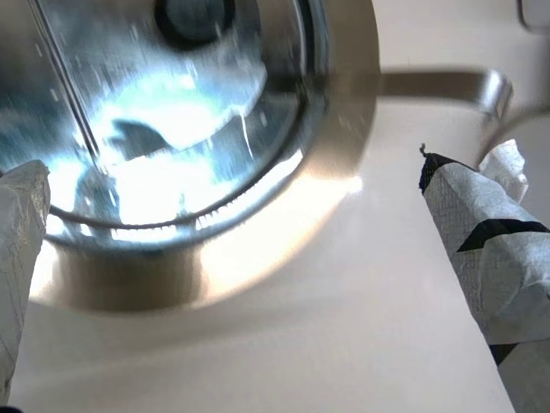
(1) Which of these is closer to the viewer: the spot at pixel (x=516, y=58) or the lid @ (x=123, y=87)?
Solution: lid @ (x=123, y=87)
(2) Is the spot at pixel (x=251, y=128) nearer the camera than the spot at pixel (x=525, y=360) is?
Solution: No.
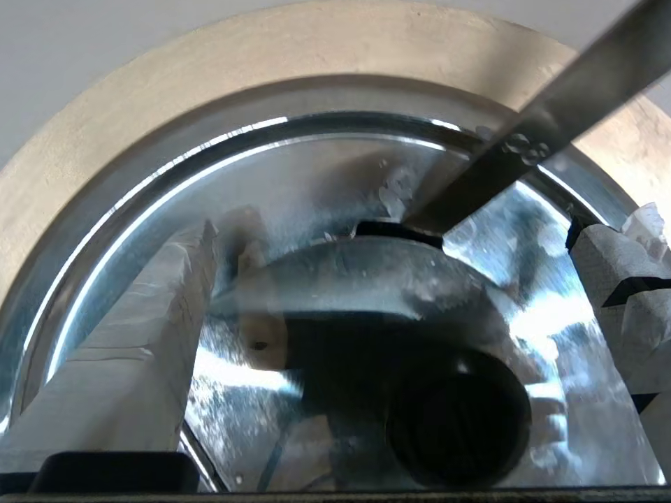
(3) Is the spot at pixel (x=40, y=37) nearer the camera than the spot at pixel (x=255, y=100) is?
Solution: No.
